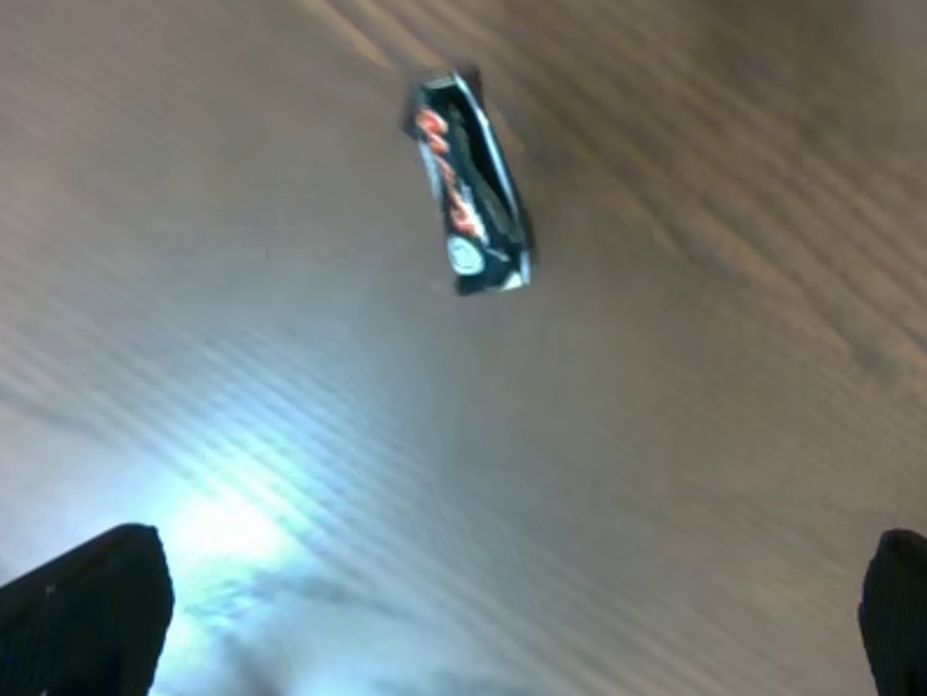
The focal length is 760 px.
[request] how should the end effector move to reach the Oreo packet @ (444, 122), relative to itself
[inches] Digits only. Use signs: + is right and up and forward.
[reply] (-0.9, +0.4, +7.9)
